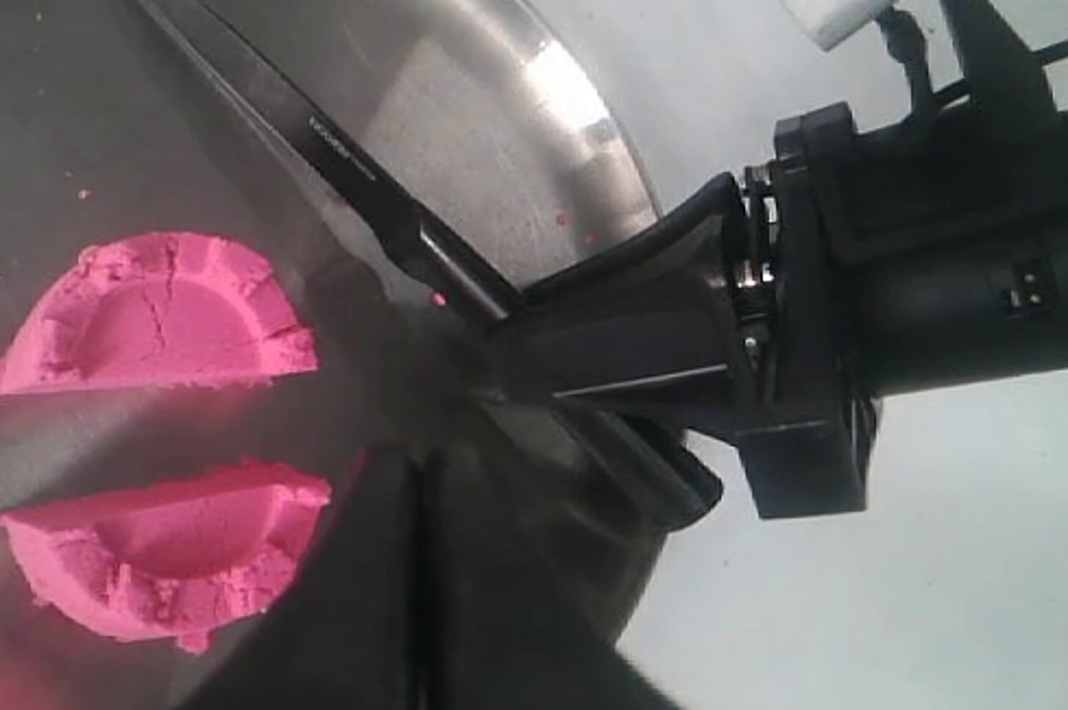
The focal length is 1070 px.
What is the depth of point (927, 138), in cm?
22.7
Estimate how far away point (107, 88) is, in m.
0.291
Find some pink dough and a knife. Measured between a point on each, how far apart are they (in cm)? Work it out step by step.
Pink dough: at (175, 558), depth ≈ 23.4 cm
Knife: at (271, 105), depth ≈ 30.6 cm
Difference across the image ≈ 10.8 cm
Depth difference = 30.6 - 23.4 = 7.2 cm
Distance = √(difference across the image² + depth difference²) = √(10.8² + 7.2²) = 13.0 cm
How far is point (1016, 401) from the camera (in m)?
0.417
